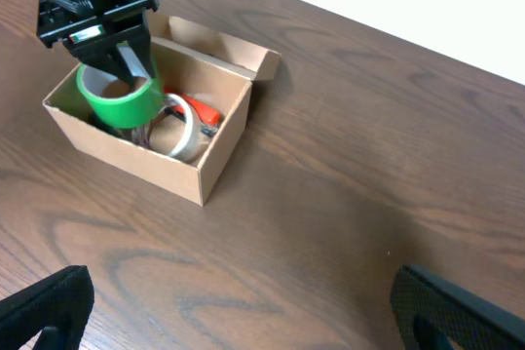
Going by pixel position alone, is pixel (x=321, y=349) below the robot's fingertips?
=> Yes.
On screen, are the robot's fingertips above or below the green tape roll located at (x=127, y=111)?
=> In the picture, the robot's fingertips are below the green tape roll located at (x=127, y=111).
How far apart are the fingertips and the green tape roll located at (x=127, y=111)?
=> I estimate 11.1 inches.
